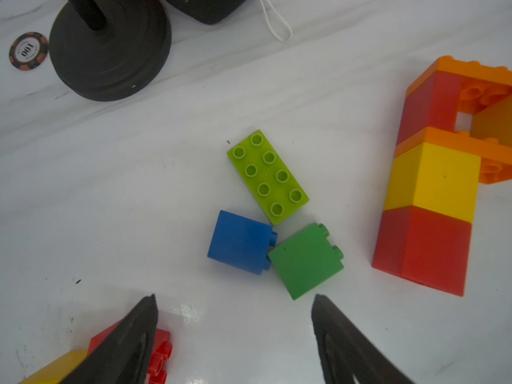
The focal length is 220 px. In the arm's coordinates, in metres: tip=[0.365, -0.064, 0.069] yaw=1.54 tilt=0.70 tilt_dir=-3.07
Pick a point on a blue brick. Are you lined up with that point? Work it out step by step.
Blue brick: at (243, 237)
Spot straight below the gripper: (243, 281)
Error right in the picture ≈ 0.001 m
Error up in the picture ≈ 0.029 m
Picture right, in the arm's axes = (cos(yaw), sin(yaw)) = (cos(1.54), sin(1.54)) = (0.031, 1.000)
Picture up, in the arm's axes = (-sin(yaw), cos(yaw)) = (-1.000, 0.031)
Move = error right × picture right + error up × picture up = 0.001 × (0.031, 1.000) + 0.029 × (-1.000, 0.031) = (-0.029, 0.002) m
Goal = tip + move = (0.365, -0.064) + (-0.029, 0.002) = (0.336, -0.062) m
Distance to move = √((-0.029)² + 0.002²) = 0.029 m
Lined up (within 0.02 m)? 0.029 ≥ 0.02, so no
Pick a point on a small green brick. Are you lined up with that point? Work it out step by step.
Small green brick: at (305, 259)
Spot straight below the gripper: (243, 281)
Error right in the picture ≈ 0.042 m
Error up in the picture ≈ 0.015 m
Picture right, in the arm's axes = (cos(yaw), sin(yaw)) = (cos(1.54), sin(1.54)) = (0.031, 1.000)
Picture up, in the arm's axes = (-sin(yaw), cos(yaw)) = (-1.000, 0.031)
Move = error right × picture right + error up × picture up = 0.042 × (0.031, 1.000) + 0.015 × (-1.000, 0.031) = (-0.014, 0.042) m
Goal = tip + move = (0.365, -0.064) + (-0.014, 0.042) = (0.351, -0.022) m
Distance to move = √((-0.014)² + 0.042²) = 0.044 m
Lined up (within 0.02 m)? 0.044 ≥ 0.02, so no
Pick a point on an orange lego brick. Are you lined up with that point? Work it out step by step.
Orange lego brick: at (472, 69)
Spot straight below the gripper: (243, 281)
Error right in the picture ≈ 0.149 m
Error up in the picture ≈ 0.125 m
Picture right, in the arm's axes = (cos(yaw), sin(yaw)) = (cos(1.54), sin(1.54)) = (0.031, 1.000)
Picture up, in the arm's axes = (-sin(yaw), cos(yaw)) = (-1.000, 0.031)
Move = error right × picture right + error up × picture up = 0.149 × (0.031, 1.000) + 0.125 × (-1.000, 0.031) = (-0.120, 0.153) m
Goal = tip + move = (0.365, -0.064) + (-0.120, 0.153) = (0.245, 0.089) m
Distance to move = √((-0.120)² + 0.153²) = 0.194 m
Lined up (within 0.02 m)? 0.194 ≥ 0.02, so no
